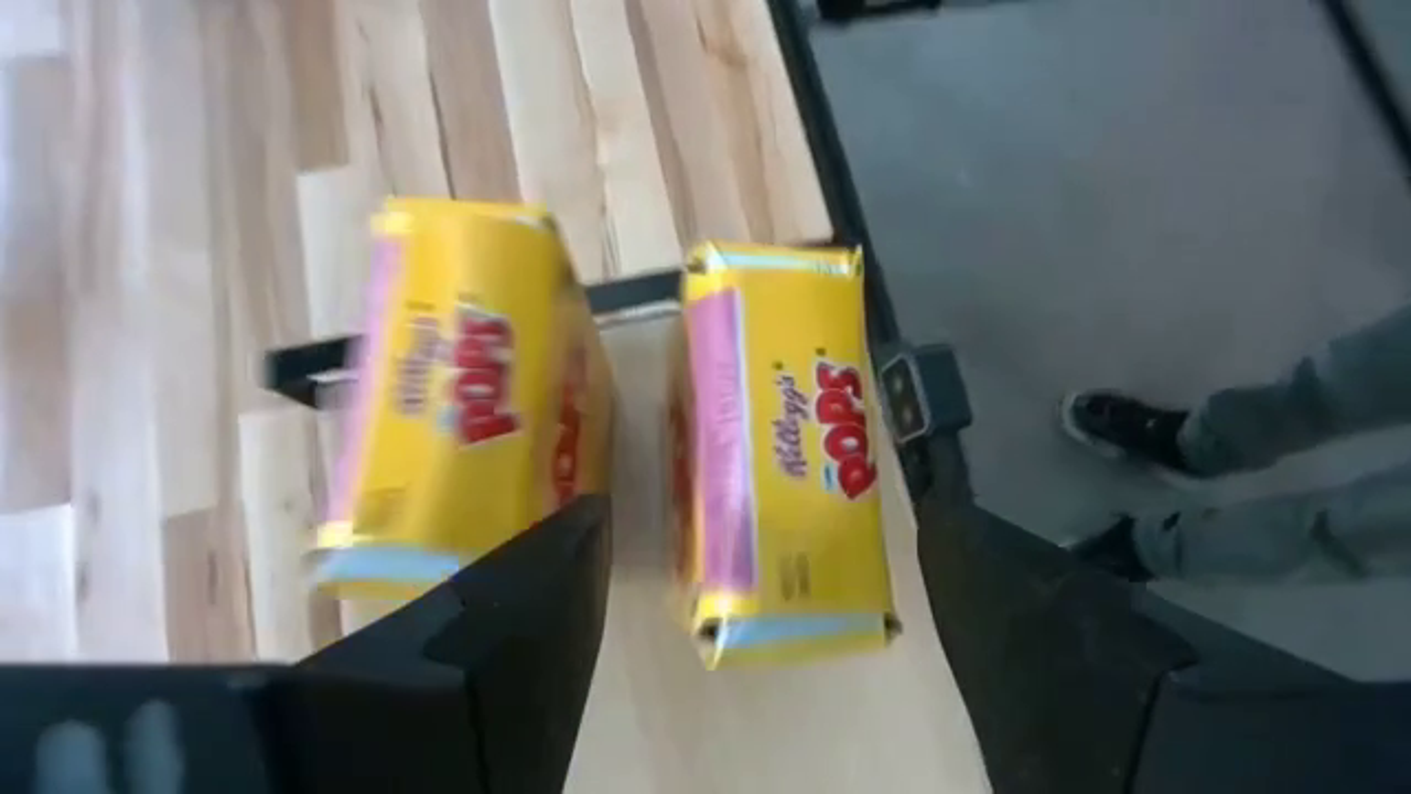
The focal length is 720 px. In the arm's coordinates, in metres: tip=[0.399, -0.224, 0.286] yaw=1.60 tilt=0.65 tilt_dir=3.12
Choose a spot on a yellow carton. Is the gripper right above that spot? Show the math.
Yellow carton: pixel (481, 400)
Where the gripper would land: (711, 597)
Offset right in the image ≈ -0.050 m
Offset up in the image ≈ 0.024 m
Image right, in the arm's axes = (cos(yaw), sin(yaw)) = (cos(1.60), sin(1.60)) = (-0.029, 1.000)
Image up, in the arm's axes = (-sin(yaw), cos(yaw)) = (-1.000, -0.029)
Move = offset right · image right + offset up · image up = -0.050 · (-0.029, 1.000) + 0.024 · (-1.000, -0.029) = (-0.023, -0.051) m
Goal = tip + move = (0.399, -0.224) + (-0.023, -0.051) = (0.376, -0.275) m
Distance to move = √((-0.023)² + (-0.051)²) = 0.056 m
Lined up (within 0.02 m)? 0.056 ≥ 0.02, so no
